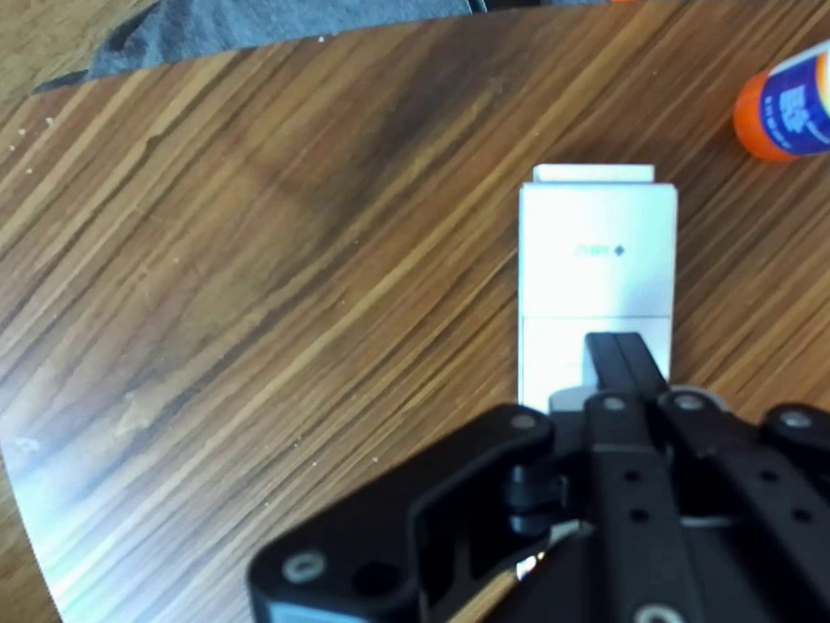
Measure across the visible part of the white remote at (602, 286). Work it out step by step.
True size ≈ 4.3 cm
Edges: (518, 286), (675, 287)
Size in pixels = sqrt((675 - 518)^2 + (287 - 286)^2) = 157 px
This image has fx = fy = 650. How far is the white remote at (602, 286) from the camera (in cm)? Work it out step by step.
Depth = focal length * true size / size in pixels = 650 * 4.3 / 157 = 17.8 cm
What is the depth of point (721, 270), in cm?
19.9
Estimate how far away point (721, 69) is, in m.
0.191
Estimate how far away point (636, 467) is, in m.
0.099
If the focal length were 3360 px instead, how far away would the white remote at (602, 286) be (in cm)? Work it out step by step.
Depth = focal length * true size / size in pixels = 3360 * 4.3 / 157 = 92.0 cm
